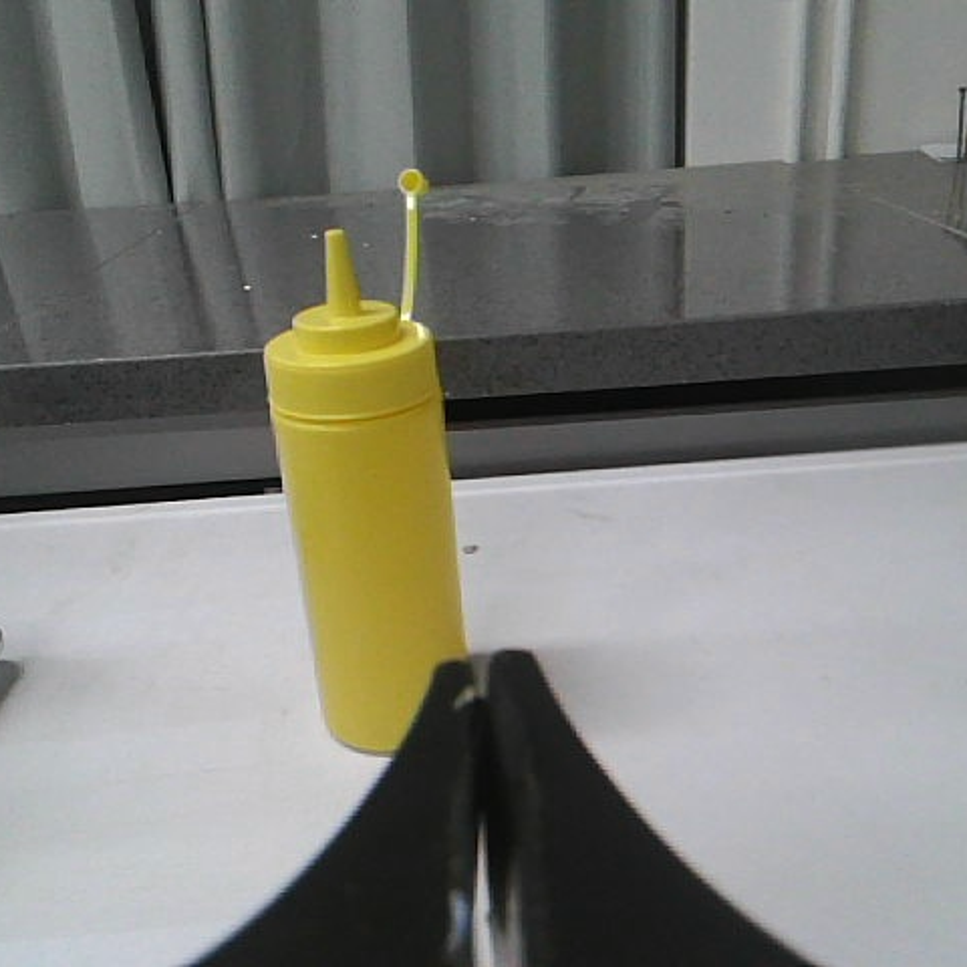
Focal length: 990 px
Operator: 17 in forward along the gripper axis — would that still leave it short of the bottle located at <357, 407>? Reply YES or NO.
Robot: NO
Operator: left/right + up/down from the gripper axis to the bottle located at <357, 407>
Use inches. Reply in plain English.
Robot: Move the gripper 1.8 in to the left and 1.2 in down.
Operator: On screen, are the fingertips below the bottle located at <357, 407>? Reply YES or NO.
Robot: YES.
